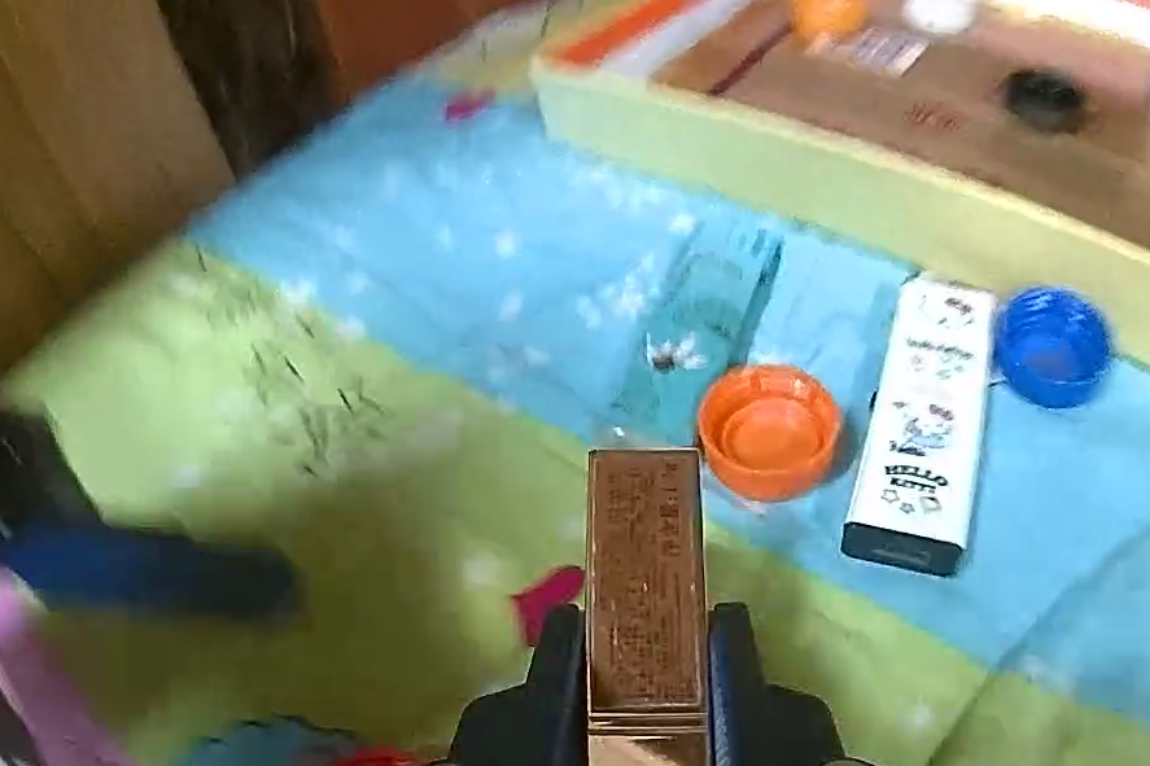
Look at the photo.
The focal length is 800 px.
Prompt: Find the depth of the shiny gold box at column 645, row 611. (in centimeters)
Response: Roughly 11.3 cm.

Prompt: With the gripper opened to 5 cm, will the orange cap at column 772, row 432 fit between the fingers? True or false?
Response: true

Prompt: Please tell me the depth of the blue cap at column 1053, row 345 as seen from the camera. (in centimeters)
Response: Close to 17.8 cm.

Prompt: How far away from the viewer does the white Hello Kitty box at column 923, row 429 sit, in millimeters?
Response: Its depth is about 166 mm.

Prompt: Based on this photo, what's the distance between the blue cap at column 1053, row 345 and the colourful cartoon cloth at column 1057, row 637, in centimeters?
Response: About 7.4 cm, straight-line.

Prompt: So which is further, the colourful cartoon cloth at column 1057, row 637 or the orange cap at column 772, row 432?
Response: It's the orange cap.

